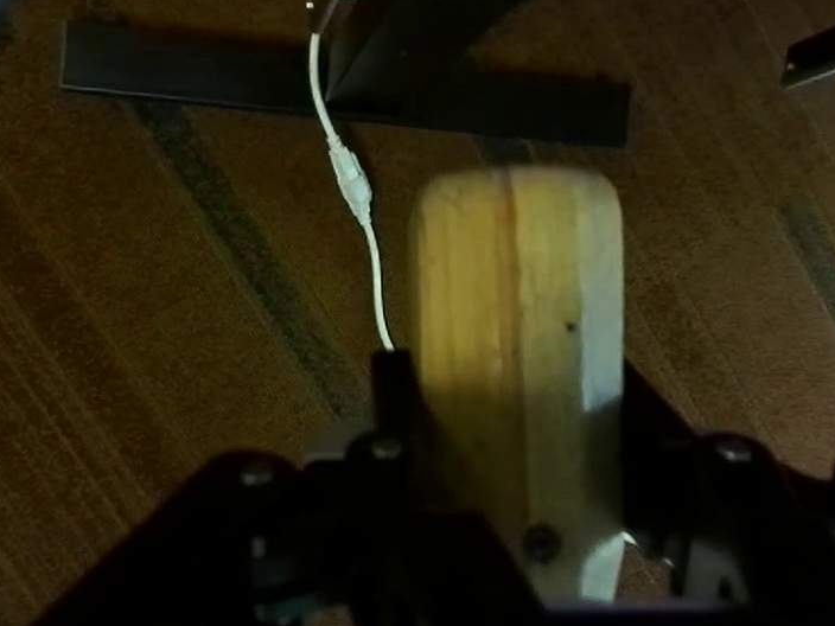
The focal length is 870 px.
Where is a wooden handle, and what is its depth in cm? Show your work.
Location: (515, 228)
Edge pixels: (423, 388), (622, 382)
Size in pixels = sqrt((622 - 423)^2 + (388 - 382)^2) = 199 px
Physical size: about 3.3 cm
Distance from the camera = focal length * physical size / size in pixels = 870 * 3.3 / 199 = 14.4 cm
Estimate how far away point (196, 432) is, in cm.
99.3
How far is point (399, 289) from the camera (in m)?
1.025
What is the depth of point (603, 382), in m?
0.144
